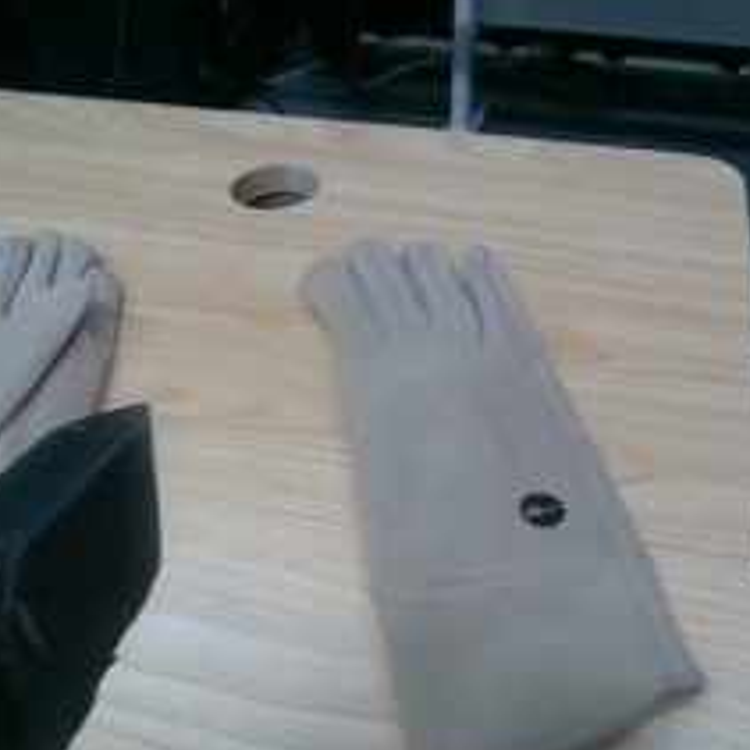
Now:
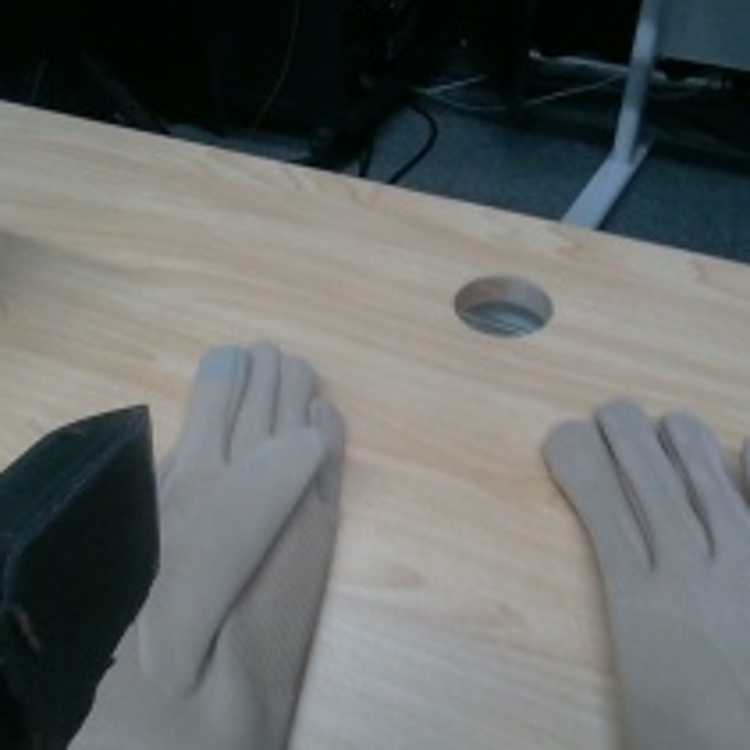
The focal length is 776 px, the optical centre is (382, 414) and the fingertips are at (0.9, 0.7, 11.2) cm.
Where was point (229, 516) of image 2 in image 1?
[2, 355]
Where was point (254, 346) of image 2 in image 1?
[36, 235]
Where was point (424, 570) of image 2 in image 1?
[191, 386]
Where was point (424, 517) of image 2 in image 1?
[193, 348]
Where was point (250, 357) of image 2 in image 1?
[32, 243]
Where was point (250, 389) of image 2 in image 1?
[30, 267]
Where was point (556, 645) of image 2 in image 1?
[304, 423]
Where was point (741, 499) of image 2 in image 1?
[460, 290]
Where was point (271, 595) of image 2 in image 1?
[44, 412]
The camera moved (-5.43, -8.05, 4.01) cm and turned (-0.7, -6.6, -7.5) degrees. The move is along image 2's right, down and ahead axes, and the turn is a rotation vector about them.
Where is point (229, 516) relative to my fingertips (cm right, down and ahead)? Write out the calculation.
In image 1: (2, 355)
Lens distortion: small
With the camera's turn undone = (2, 355) rotated by (0.7, 6.6, 7.5) degrees = (118, 307)
Parallax in y = 307 - 516 = -209 px
Pixels from centre = 307 - 414 = -107 px
Depth = (focal length · move down - pixels from centre · move ahead) / parallax = (776 · (-8.05) - (-107) · 4.01) / (-209) = (-6246.8 - (-429.07)) / (-209) = -5817.73 / (-209) = 27.8 cm
Right of the camera = (x - centre x) · depth / focal length = (229 - 382) · 27.8 / 776 = -5.5 cm
Down from the camera = (y - centre y) · depth / focal length = (516 - 414) · 27.8 / 776 = 3.7 cm
From the fingertips = (right, down, depth) - fingertips = (-5.5, 3.7, 27.8) - (0.9, 0.7, 11.2) = (-6.4, 3.0, 16.6) cm
Between the fingers? no
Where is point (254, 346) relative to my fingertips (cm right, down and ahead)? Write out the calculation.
In image 1: (36, 235)
Lens distortion: small
With the camera's turn undone = (36, 235) rotated by (0.7, 6.6, 7.5) degrees = (163, 196)
Parallax in y = 196 - 346 = -150 px
Pixels from centre = 196 - 414 = -218 px
Depth = (focal length · move down - pixels from centre · move ahead) / parallax = (776 · (-8.05) - (-218) · 4.01) / (-150) = (-6246.8 - (-874.18)) / (-150) = -5372.62 / (-150) = 35.8 cm
Right of the camera = (x - centre x) · depth / focal length = (254 - 382) · 35.8 / 776 = -5.9 cm
Down from the camera = (y - centre y) · depth / focal length = (346 - 414) · 35.8 / 776 = -3.1 cm
From the fingertips = (right, down, depth) - fingertips = (-5.9, -3.1, 35.8) - (0.9, 0.7, 11.2) = (-6.8, -3.8, 24.6) cm
Between the fingers? no
